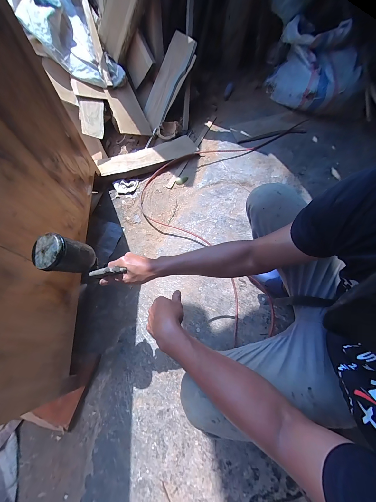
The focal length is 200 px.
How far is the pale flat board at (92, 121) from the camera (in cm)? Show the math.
Edges: (91, 99), (91, 136)
Actual size ≈ 19.6 cm
Apparent size = 136 − 99 = 37 px
Distance = focal length × actual size ÷ apparent size = 200 × 19.6 ÷ 37 = 105.9 cm
